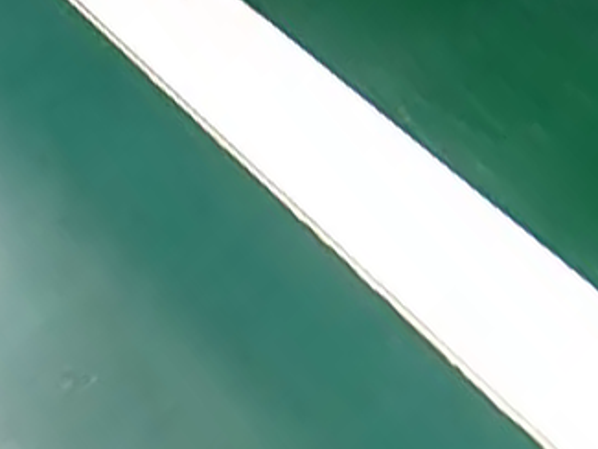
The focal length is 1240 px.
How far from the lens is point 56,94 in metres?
0.376

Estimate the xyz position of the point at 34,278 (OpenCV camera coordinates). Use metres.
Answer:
(-0.070, 0.014, 0.329)

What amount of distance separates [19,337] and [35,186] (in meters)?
0.048

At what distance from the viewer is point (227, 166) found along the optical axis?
34.4cm

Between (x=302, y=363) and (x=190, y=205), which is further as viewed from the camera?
(x=190, y=205)

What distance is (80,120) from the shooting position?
0.367 metres

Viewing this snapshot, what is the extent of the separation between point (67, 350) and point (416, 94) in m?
0.129

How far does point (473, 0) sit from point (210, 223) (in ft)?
0.402

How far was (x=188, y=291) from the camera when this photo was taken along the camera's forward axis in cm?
32.4

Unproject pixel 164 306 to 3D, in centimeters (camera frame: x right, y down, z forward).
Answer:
(-3.5, 2.1, 32.1)

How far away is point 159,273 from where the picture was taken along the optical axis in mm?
328

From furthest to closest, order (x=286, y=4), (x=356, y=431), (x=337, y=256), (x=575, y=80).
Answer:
(x=286, y=4), (x=575, y=80), (x=337, y=256), (x=356, y=431)

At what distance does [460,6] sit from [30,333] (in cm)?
17.2

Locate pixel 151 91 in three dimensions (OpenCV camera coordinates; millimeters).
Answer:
(-44, -40, 369)

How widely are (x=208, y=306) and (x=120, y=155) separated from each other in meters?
0.060

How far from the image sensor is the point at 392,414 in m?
0.294

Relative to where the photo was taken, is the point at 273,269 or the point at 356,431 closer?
the point at 356,431

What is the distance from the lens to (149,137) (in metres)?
0.356

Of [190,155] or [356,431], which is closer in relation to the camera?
[356,431]

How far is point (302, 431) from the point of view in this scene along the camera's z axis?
29.7cm

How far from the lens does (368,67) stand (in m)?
0.379

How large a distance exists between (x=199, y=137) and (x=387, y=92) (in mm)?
59

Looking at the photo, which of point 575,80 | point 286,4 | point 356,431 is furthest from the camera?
point 286,4
